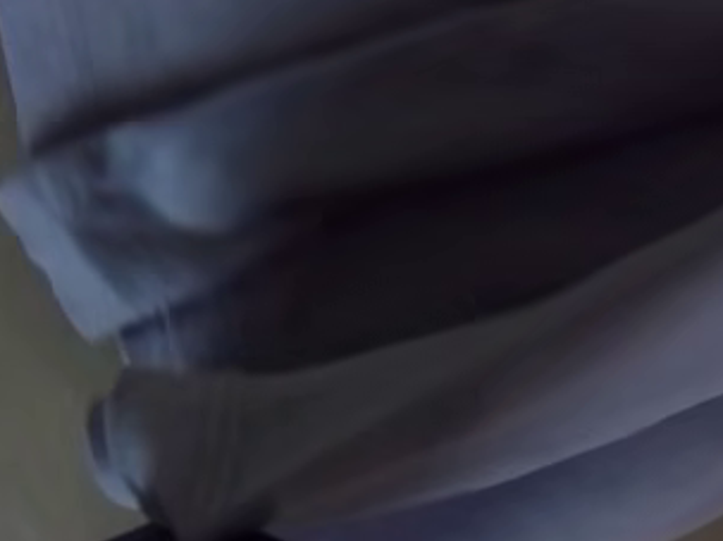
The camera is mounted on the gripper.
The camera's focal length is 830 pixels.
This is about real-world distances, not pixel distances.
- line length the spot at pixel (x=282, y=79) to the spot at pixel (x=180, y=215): 39 millimeters.
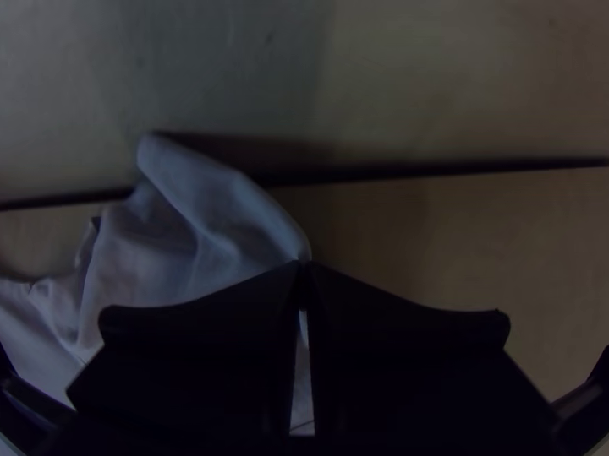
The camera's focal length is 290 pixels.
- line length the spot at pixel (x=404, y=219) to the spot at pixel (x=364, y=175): 36 millimeters.
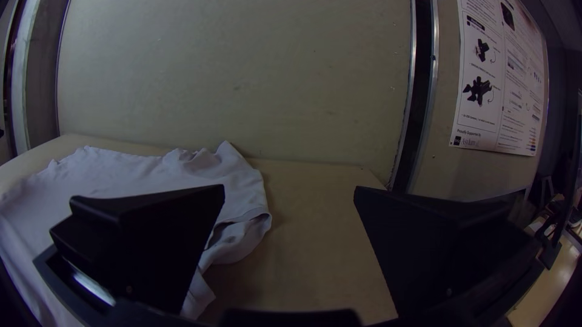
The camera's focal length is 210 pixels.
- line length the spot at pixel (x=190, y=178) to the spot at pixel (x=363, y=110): 471 millimeters.
